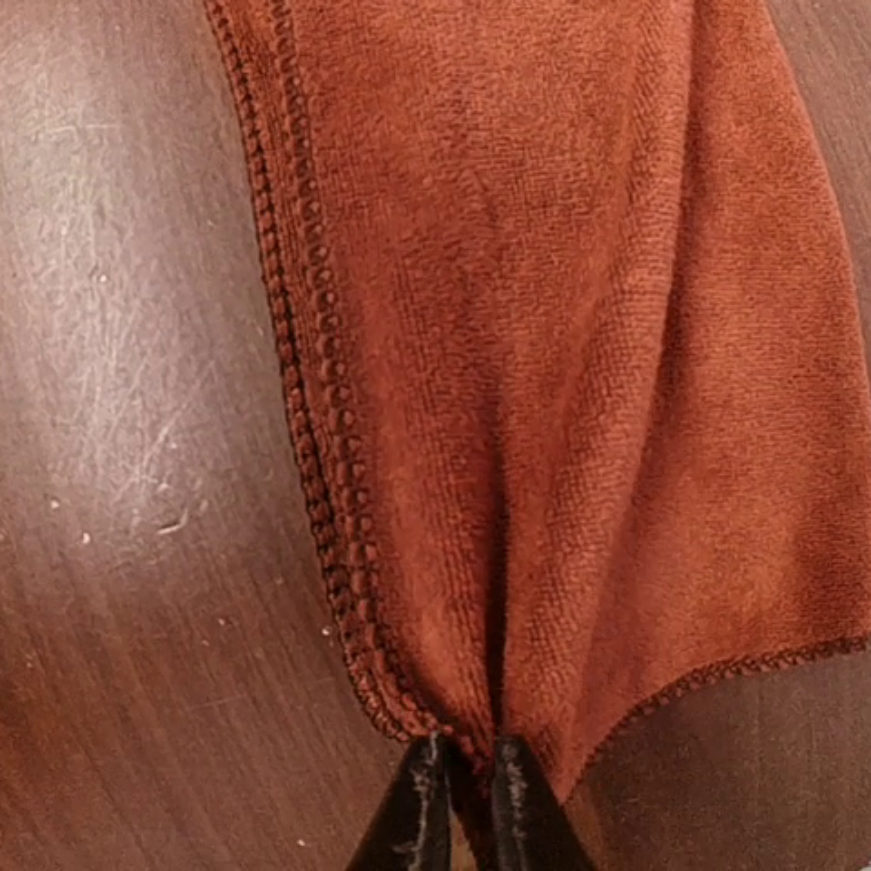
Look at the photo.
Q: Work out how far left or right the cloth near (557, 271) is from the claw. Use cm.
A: right: 1.9
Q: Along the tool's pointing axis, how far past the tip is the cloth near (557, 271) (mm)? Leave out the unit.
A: 68
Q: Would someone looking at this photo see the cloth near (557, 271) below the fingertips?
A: no
